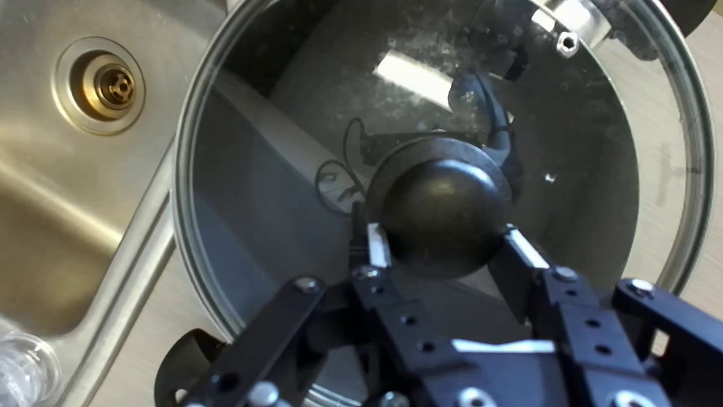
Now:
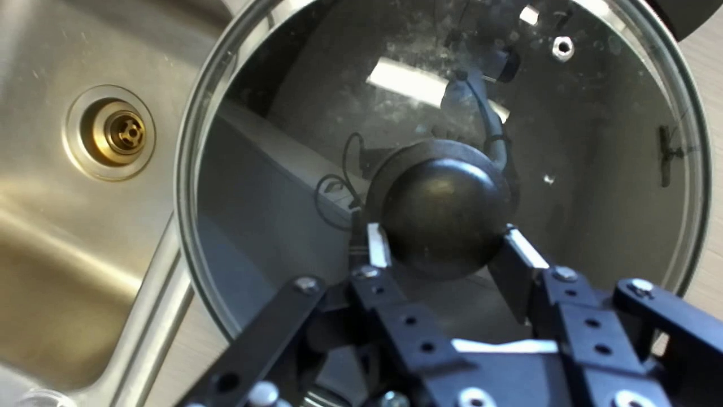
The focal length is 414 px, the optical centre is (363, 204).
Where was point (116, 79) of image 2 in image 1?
[108, 32]
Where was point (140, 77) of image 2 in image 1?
[132, 32]
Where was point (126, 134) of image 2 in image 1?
[117, 88]
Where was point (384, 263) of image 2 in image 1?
moved
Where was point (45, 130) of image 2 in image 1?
[34, 77]
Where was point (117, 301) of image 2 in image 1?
[98, 253]
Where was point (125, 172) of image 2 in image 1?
[113, 127]
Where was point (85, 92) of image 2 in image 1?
[76, 42]
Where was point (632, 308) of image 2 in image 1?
on the gripper
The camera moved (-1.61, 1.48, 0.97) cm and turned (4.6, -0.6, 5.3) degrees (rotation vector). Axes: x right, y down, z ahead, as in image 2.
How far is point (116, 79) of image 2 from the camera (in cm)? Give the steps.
Match in image 1: (108, 32)
Lens distortion: small
Corrected for the turn = (108, 32) rotated by (-4.6, 0.6, -5.3) degrees = (108, 94)
Parallax in y = 94 − 79 = 15 px
Pixels from centre = 94 − 204 = -110 px
Depth = (focal length × move down − pixels from centre × move ahead) / parallax = (414 × 1.48 − (-110) × 0.97) / 15 = (612.72 − (-106.7)) / 15 = 719.42 / 15 = 48.0 cm
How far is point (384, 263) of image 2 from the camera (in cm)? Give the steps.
Match in image 1: it moved, so can't triangulate
Depth ≈ 13.4 cm
